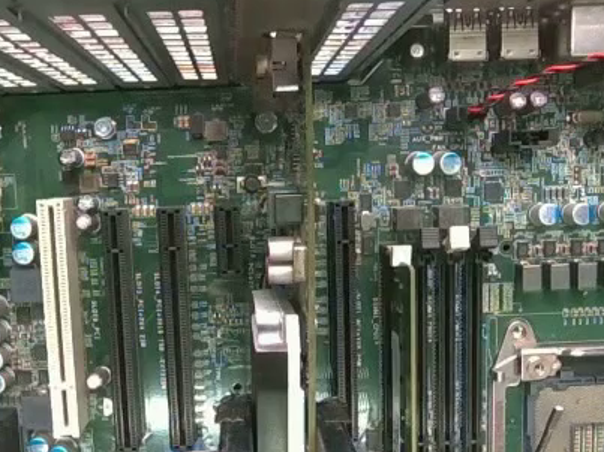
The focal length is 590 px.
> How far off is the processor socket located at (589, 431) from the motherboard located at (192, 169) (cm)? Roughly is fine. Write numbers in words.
eighteen centimetres
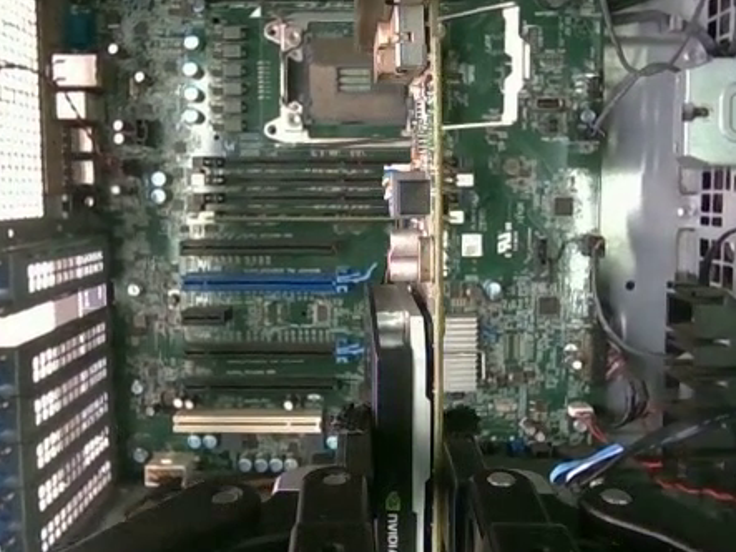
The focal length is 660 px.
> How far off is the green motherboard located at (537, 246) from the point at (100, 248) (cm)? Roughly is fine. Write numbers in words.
twenty-five centimetres
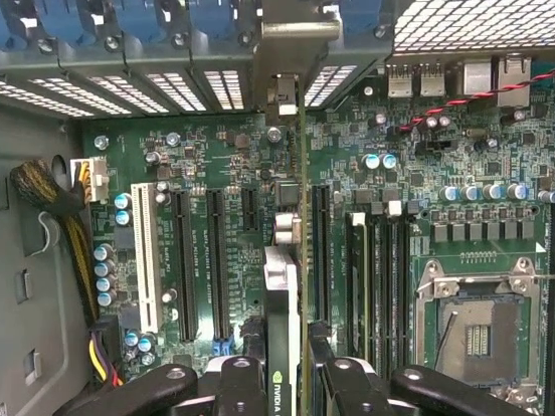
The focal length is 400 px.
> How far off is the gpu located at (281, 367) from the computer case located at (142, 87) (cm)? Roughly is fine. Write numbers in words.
twelve centimetres
